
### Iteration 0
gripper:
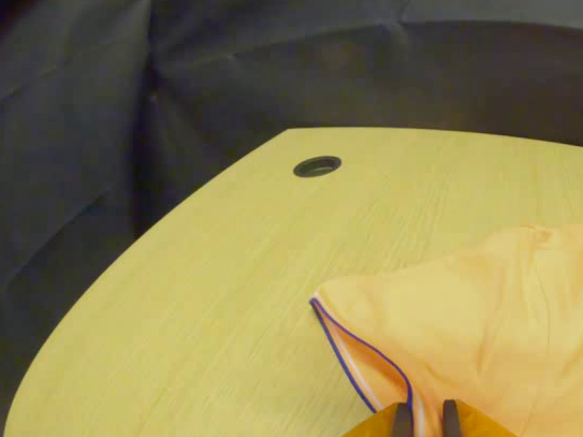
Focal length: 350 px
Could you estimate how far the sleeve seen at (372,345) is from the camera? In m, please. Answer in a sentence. The distance between the lens and the sleeve seen at (372,345) is 0.166 m.

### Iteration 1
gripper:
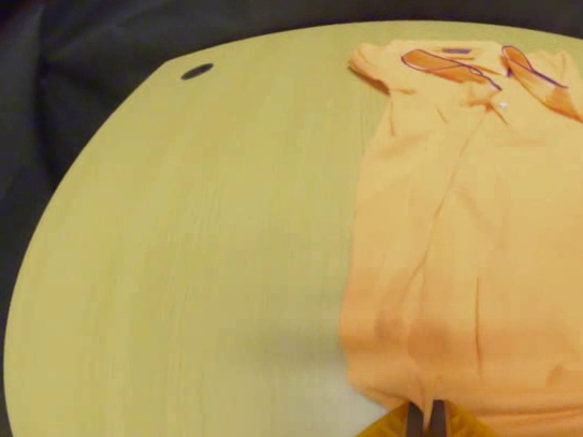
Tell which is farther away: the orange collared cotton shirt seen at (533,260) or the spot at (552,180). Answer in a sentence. Comparing the orange collared cotton shirt seen at (533,260) with the spot at (552,180), the object at greater depth is the spot at (552,180).
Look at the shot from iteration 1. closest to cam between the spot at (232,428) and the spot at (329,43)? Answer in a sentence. Weighing the spot at (232,428) against the spot at (329,43) for camera distance, the nearer is the spot at (232,428).

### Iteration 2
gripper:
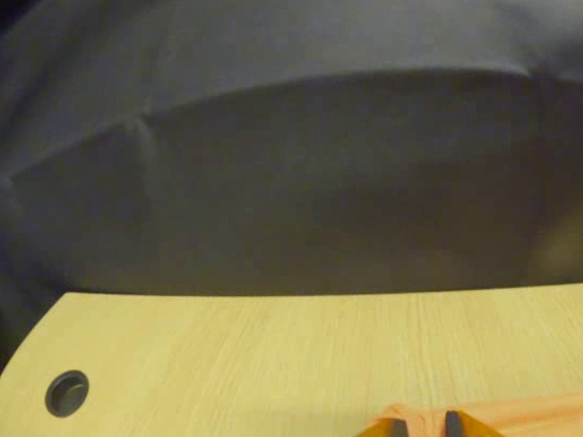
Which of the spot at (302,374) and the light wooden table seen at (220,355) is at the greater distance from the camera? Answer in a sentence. Ranking the spot at (302,374) and the light wooden table seen at (220,355) by depth, the farther comes out as the light wooden table seen at (220,355).

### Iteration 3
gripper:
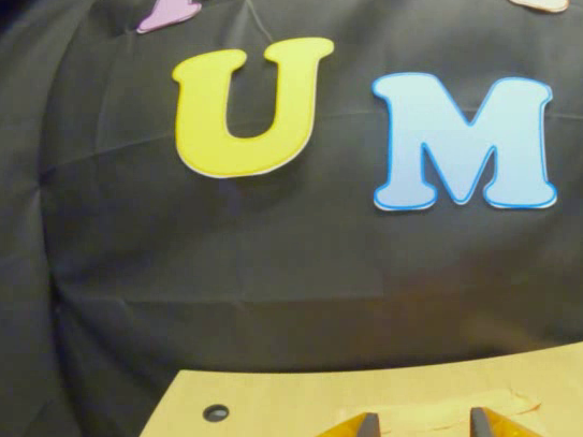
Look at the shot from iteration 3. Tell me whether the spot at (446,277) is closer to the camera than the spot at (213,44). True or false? True.
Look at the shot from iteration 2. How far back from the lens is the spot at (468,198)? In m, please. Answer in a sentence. The spot at (468,198) appears at a camera distance of 0.234 m.
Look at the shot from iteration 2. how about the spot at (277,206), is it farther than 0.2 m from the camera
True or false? True.
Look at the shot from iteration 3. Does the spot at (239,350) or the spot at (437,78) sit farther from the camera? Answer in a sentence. Between the spot at (239,350) and the spot at (437,78), the more distant from the lens is the spot at (239,350).
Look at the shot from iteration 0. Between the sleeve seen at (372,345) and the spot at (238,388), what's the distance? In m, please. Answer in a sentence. The 3D distance between the sleeve seen at (372,345) and the spot at (238,388) comes to 0.086 m.
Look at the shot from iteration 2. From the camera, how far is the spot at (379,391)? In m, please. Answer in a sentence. Measured from the camera, the spot at (379,391) is 0.176 m away.
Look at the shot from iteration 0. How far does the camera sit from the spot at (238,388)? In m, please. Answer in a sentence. The camera is separated from the spot at (238,388) by 0.179 m.
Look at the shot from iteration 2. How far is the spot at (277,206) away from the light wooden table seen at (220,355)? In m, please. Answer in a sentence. The vector from the spot at (277,206) to the light wooden table seen at (220,355) has a length of 0.138 m.
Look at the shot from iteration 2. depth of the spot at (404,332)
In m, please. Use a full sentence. The distance between the camera and the spot at (404,332) comes out to 0.221 m.
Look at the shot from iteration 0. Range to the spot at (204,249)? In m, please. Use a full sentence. The distance between the camera and the spot at (204,249) comes out to 0.316 m.
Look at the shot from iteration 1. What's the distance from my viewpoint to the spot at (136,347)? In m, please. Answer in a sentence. The z-distance from the camera to the spot at (136,347) is 0.229 m.
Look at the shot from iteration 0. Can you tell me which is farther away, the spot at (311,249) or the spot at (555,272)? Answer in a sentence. Seen from the camera, of the spot at (311,249) and the spot at (555,272) the further one is the spot at (311,249).
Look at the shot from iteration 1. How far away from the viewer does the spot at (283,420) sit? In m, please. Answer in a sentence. The z-distance from the camera to the spot at (283,420) is 0.168 m.
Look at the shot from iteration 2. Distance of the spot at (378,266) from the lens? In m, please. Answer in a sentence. The image puts the spot at (378,266) at a depth of 0.275 m.
